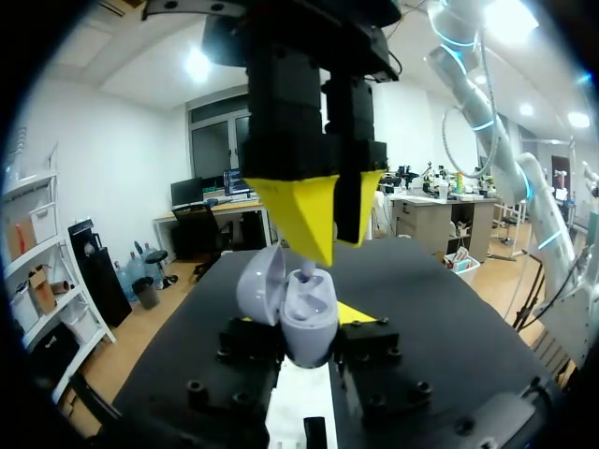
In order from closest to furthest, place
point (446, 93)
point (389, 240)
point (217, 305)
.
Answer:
point (217, 305)
point (389, 240)
point (446, 93)

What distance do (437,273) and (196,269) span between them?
92.45 inches

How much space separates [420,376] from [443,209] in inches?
59.29

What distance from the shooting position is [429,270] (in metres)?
0.42

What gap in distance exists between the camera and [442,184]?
1336mm

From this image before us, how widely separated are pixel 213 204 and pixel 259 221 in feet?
2.20

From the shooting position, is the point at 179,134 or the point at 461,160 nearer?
the point at 461,160

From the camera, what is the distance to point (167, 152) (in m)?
2.28

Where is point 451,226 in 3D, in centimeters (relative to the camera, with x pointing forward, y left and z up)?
(141.0, -126.7, 1.8)

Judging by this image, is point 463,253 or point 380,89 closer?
point 463,253

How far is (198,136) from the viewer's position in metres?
2.69

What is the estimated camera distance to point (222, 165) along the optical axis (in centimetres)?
284.2

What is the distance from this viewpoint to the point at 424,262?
18.35 inches

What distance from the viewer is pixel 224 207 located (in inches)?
82.24

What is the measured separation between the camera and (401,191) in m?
1.68

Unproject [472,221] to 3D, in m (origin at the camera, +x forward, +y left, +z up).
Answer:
(1.319, -1.474, 0.069)

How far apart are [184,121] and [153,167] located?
44.93 inches
